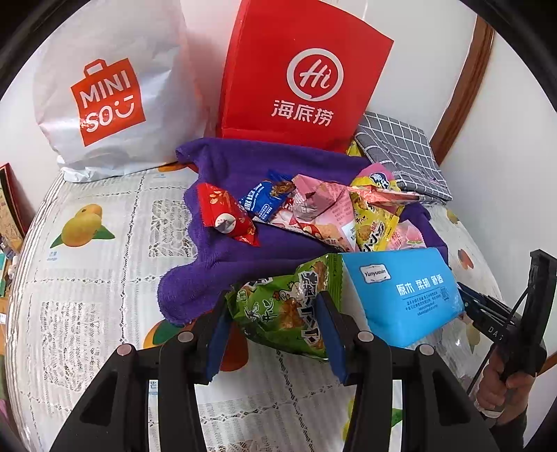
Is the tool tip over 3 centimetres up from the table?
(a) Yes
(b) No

a

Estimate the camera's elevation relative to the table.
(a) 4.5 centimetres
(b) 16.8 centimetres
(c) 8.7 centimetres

b

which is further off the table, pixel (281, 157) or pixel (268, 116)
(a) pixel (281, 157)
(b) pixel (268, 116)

b

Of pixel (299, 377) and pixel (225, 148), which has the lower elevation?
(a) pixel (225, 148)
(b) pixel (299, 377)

b

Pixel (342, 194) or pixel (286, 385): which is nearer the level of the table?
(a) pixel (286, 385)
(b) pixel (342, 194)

a

